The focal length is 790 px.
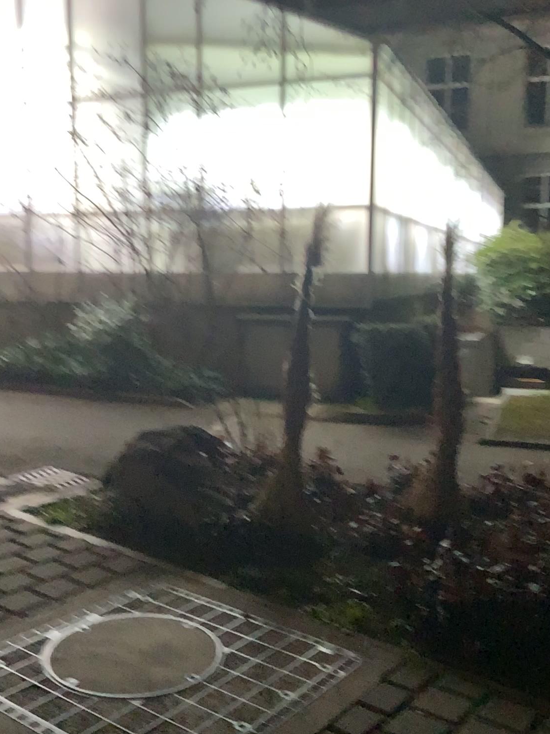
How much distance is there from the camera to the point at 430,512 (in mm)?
4321

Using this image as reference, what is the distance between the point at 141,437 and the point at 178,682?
79.6 inches

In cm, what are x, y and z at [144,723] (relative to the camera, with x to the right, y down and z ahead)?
(-42, 116, 253)

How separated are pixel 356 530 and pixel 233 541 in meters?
0.66

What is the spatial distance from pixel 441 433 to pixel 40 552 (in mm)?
2218

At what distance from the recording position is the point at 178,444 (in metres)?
4.51

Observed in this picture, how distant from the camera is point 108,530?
4.23m

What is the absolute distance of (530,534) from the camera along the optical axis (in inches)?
131

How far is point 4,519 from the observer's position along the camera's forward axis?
4.38 m

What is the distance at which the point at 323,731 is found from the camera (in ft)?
8.39

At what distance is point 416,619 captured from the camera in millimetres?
3254

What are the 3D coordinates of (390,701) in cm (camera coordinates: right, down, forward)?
(41, 118, 276)

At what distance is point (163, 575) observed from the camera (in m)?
3.79

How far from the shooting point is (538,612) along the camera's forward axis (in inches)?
131

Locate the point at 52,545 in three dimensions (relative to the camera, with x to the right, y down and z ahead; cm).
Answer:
(-116, 93, 407)
